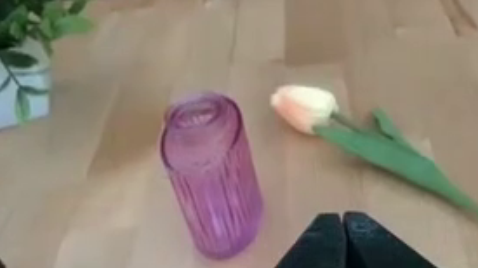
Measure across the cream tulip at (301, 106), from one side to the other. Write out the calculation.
True span ≈ 3.3 cm
Edge pixels: (287, 123), (317, 87)
Apparent span = √((317 − 287)² + (123 − 87)²) = 47 px
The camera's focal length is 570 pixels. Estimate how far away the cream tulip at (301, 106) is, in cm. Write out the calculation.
Distance from the camera = focal length × true span / apparent span = 570 × 3.3 / 47 = 40.0 cm
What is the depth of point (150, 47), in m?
0.530
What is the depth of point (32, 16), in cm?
41.8
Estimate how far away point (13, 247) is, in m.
0.355
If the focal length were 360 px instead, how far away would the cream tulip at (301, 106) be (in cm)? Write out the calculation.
Distance from the camera = focal length × true span / apparent span = 360 × 3.3 / 47 = 25.3 cm
